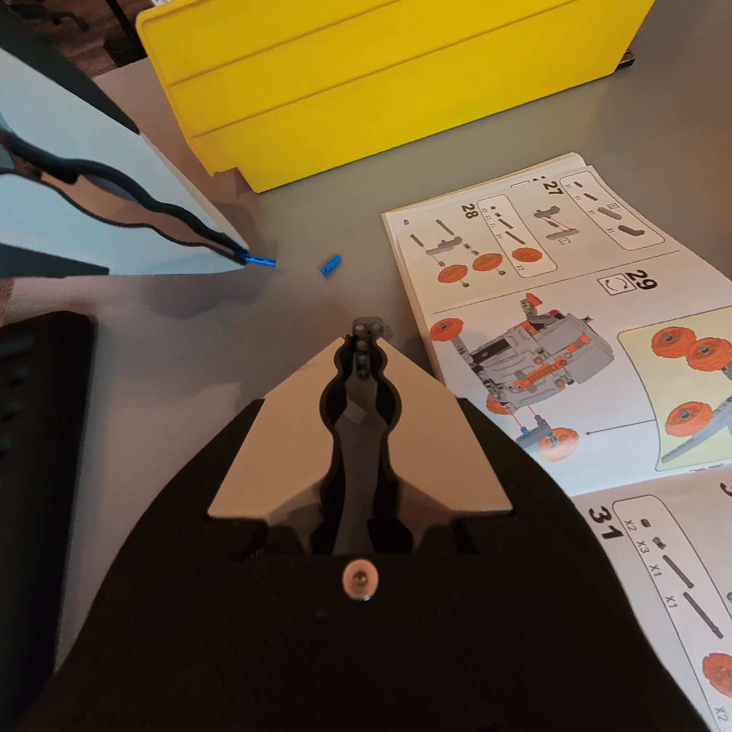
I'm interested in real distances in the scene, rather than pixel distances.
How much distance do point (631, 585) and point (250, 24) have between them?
11.25 inches

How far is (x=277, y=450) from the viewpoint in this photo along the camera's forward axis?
0.257 feet

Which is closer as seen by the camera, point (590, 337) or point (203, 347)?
point (590, 337)

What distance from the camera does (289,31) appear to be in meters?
0.15

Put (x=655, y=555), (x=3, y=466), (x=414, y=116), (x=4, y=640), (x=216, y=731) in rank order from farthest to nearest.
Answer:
1. (x=414, y=116)
2. (x=3, y=466)
3. (x=4, y=640)
4. (x=655, y=555)
5. (x=216, y=731)

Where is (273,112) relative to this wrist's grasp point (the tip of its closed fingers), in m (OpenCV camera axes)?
(-0.053, -0.137, 0.029)

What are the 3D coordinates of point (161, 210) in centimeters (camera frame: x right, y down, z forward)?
(-9.9, -7.6, 14.9)

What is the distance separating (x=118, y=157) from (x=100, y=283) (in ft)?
0.46

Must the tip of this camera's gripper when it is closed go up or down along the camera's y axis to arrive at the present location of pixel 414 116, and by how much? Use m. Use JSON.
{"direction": "up", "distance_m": 0.153}

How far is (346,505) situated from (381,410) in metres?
0.06

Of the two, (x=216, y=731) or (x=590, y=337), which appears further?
(x=590, y=337)

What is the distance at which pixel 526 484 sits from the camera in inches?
2.74

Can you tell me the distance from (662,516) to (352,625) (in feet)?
0.46

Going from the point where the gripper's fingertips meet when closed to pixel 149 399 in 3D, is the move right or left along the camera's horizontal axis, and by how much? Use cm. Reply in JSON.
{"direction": "left", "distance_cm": 12.9}

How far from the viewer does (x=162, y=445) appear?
173 millimetres

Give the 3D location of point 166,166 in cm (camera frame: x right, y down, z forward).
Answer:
(-9.0, -9.0, 13.9)

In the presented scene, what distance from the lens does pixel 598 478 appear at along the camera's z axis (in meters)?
0.13

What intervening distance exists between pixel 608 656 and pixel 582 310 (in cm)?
13.2

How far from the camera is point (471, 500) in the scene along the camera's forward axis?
2.61 inches

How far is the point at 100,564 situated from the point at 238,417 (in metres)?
0.15

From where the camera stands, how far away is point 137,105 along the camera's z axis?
0.31m

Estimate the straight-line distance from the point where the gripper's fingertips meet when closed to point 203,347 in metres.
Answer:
0.11

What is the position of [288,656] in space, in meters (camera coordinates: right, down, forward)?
(-0.011, 0.040, 0.042)

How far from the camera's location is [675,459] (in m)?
0.12

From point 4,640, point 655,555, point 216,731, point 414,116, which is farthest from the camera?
point 414,116

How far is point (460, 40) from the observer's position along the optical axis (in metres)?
0.17

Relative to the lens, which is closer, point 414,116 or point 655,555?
point 655,555
